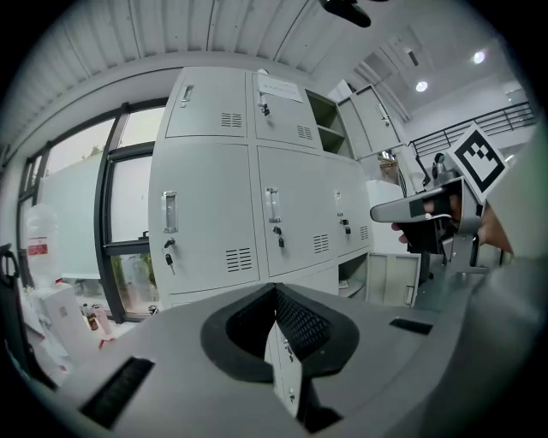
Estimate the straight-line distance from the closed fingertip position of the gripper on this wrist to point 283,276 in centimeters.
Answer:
30.8

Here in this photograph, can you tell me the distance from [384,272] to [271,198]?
2.154ft

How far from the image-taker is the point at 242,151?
37.0 centimetres

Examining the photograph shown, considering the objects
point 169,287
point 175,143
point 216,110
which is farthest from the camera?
point 216,110

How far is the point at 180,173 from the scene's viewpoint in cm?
30.1

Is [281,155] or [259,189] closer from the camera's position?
[259,189]

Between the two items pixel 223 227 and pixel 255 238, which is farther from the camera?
pixel 255 238

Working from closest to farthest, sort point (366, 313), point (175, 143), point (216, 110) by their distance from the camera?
point (366, 313), point (175, 143), point (216, 110)

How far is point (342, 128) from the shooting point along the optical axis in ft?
2.121

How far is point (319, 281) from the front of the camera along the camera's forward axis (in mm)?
441

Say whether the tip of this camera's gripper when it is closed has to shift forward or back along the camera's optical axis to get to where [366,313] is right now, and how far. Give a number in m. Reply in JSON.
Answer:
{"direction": "back", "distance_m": 0.056}

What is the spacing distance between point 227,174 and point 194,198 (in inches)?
4.39

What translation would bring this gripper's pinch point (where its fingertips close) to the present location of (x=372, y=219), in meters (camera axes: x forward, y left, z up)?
(0.051, -0.137, 0.055)

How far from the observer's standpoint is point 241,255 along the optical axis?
0.348 metres

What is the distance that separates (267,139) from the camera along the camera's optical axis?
0.405 m

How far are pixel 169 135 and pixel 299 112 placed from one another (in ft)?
1.706

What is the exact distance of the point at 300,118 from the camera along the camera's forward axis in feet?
1.552

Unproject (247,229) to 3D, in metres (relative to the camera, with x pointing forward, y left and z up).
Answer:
(0.361, 0.070, -0.026)

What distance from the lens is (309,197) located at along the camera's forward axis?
0.448 m

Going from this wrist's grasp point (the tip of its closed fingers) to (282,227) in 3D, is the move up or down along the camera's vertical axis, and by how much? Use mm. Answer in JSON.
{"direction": "up", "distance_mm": 33}

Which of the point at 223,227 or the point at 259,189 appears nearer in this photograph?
the point at 223,227

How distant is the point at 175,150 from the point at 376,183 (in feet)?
2.817

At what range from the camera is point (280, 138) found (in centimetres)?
42.4

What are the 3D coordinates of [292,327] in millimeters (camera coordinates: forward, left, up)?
(79, -15, -79)

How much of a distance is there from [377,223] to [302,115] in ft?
2.131

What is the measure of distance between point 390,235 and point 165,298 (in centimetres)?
102.8

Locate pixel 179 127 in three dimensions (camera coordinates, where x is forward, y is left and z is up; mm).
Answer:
(300, 292, 294)
